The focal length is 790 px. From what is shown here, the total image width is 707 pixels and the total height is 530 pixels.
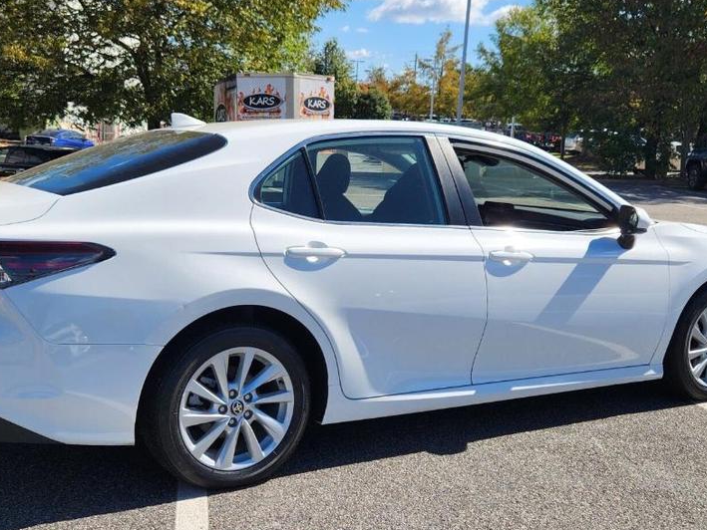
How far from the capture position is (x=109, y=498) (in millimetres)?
3206

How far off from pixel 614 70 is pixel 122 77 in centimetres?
1812

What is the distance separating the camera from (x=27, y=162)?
60.8 ft

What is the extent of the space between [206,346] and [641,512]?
1.92 m

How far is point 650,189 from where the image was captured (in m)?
25.4

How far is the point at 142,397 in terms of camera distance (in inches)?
121

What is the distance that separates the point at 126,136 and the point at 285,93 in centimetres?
1541

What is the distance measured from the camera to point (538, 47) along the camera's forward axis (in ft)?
118

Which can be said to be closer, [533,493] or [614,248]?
[533,493]

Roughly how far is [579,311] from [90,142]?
35644mm

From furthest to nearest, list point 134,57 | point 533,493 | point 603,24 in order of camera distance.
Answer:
point 603,24 → point 134,57 → point 533,493

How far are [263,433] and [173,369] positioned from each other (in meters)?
0.56

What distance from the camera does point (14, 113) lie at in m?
20.4

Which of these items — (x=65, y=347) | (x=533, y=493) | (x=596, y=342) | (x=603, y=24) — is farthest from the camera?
(x=603, y=24)

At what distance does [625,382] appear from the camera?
4268mm

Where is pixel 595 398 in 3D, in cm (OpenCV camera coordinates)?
(145, 80, 472)

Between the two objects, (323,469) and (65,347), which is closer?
(65,347)

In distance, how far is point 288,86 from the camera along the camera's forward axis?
1924cm

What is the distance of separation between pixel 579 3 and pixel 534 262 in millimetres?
28824

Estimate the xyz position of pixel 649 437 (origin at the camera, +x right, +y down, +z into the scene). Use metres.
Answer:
(1.53, 0.90, 4.09)

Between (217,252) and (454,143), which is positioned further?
(454,143)

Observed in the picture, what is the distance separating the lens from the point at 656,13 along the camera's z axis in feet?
90.9

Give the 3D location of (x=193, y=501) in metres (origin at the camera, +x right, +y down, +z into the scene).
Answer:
(-0.66, 0.98, 3.22)
